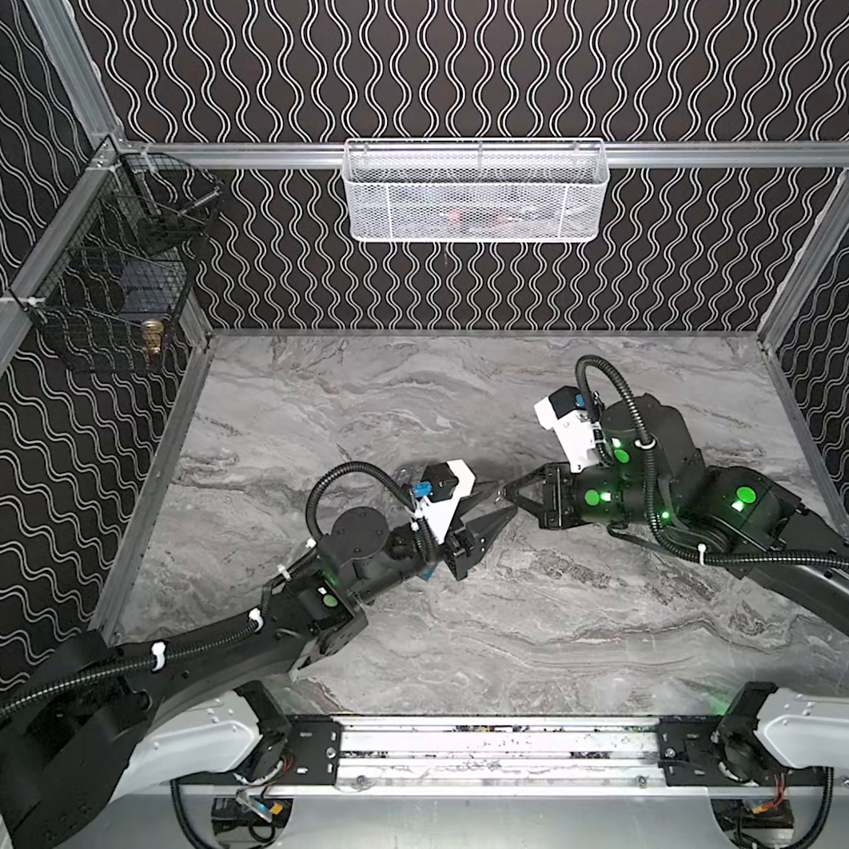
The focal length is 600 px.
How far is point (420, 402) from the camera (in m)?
1.119
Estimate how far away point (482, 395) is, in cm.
112.7
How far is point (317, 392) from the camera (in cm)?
113.2
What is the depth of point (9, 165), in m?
0.728
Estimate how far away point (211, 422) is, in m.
1.082
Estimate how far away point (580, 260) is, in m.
1.135
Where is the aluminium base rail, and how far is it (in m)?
(425, 752), 0.771 m
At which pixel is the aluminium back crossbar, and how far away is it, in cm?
(133, 153), 92.2 cm
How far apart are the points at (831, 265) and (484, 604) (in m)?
0.855
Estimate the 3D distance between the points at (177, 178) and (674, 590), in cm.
104.0
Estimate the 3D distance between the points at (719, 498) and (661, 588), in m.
0.454
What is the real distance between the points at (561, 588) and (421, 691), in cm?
24.9
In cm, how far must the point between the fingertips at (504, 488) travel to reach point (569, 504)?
10.4
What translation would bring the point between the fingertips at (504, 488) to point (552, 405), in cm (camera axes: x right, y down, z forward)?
4.7, -9.7, -4.8
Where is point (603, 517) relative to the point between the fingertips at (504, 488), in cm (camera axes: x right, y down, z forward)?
8.9, 1.3, -10.2
